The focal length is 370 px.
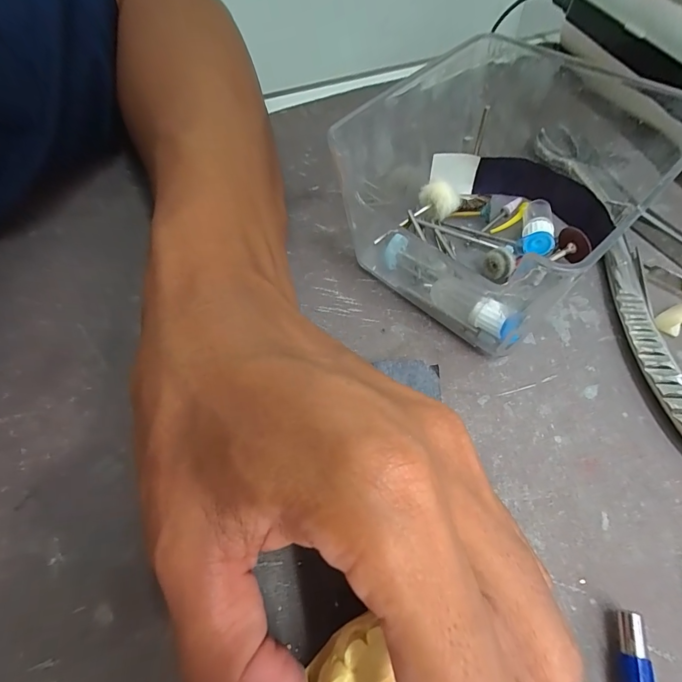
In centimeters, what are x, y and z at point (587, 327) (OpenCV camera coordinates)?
(10.4, -0.5, 15.4)

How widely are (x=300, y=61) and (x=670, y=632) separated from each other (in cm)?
31.3

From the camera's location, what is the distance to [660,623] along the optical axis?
100 mm

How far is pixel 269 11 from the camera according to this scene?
0.547 ft

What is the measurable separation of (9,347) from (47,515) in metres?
0.09

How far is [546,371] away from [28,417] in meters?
0.21

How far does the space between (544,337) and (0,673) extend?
221 mm

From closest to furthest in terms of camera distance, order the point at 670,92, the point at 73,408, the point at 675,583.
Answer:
the point at 675,583 → the point at 670,92 → the point at 73,408

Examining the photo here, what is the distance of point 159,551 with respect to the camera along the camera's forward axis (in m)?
0.08

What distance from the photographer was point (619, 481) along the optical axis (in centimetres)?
12.1

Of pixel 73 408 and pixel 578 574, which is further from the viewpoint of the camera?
pixel 73 408

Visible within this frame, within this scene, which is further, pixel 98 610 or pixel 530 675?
pixel 98 610

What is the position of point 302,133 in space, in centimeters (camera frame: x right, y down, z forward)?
(-2.4, -13.0, 24.4)

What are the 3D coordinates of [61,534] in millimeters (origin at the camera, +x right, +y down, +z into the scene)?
(-99, 69, 129)

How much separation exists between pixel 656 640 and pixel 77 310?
10.09 inches

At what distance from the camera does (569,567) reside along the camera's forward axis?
10.9 centimetres

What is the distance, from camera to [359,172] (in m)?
0.15

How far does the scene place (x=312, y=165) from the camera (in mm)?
227

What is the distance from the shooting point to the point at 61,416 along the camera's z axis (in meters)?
0.15

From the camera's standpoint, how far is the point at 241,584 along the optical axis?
0.270 ft

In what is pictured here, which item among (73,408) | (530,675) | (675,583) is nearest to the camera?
(530,675)

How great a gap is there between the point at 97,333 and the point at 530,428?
19.3 centimetres

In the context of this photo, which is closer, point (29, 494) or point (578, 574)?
point (578, 574)
